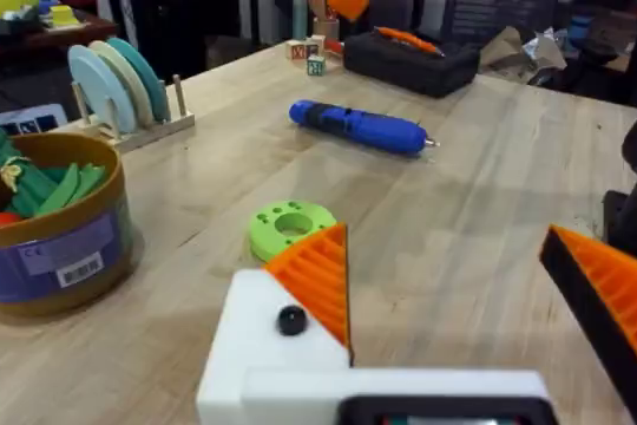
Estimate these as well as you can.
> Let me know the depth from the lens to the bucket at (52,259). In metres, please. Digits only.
0.303
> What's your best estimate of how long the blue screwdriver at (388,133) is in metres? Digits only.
0.222
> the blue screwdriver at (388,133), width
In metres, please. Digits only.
0.040
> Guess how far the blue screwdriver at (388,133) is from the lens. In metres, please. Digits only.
0.579
